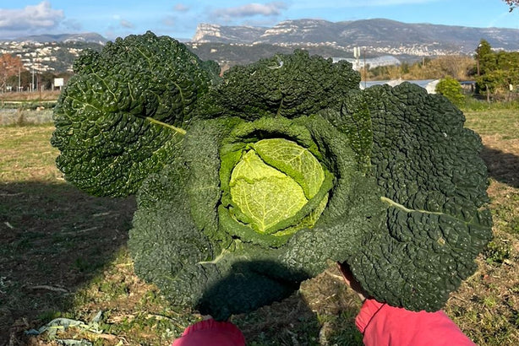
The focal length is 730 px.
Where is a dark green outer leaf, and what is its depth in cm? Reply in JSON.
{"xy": [423, 200], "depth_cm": 92.9}
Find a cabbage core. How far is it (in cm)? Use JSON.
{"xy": [275, 186], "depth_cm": 102.6}
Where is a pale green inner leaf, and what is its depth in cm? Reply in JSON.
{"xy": [264, 192], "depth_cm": 101.6}
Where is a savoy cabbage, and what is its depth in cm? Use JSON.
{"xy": [275, 174], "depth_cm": 102.7}
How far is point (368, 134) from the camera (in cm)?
97.1
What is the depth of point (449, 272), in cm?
90.4
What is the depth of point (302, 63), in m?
0.948
